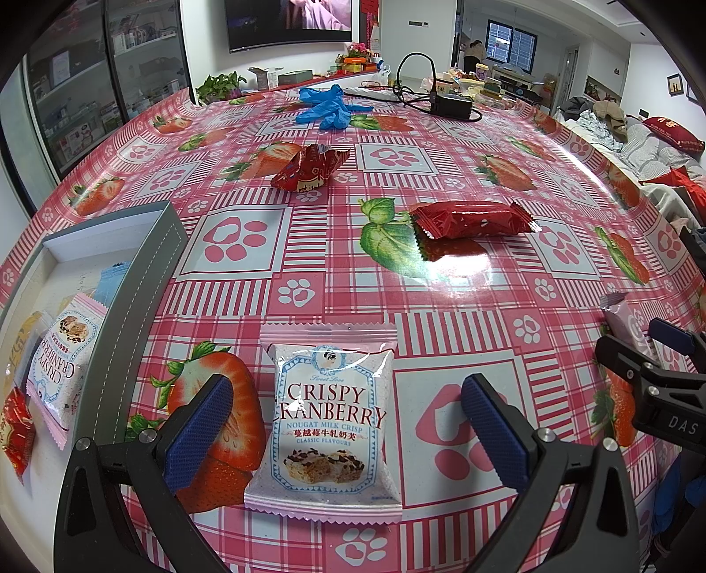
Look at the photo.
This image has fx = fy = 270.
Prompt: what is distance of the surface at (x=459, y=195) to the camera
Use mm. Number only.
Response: 202

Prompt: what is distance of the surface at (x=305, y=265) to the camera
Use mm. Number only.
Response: 153

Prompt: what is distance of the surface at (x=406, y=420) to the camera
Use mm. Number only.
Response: 105

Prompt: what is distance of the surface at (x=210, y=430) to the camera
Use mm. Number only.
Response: 84

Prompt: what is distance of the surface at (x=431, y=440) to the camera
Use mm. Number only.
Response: 99

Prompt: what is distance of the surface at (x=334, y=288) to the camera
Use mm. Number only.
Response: 144

